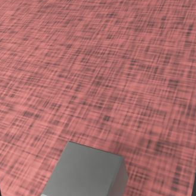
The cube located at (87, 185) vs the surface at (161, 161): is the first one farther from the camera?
No.
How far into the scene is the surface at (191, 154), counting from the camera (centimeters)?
About 18.4 cm.
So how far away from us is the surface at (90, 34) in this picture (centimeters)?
About 30.1 cm.
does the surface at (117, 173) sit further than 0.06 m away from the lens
Yes.
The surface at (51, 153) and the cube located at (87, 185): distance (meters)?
About 0.072 m.
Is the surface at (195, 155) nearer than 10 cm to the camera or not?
No.
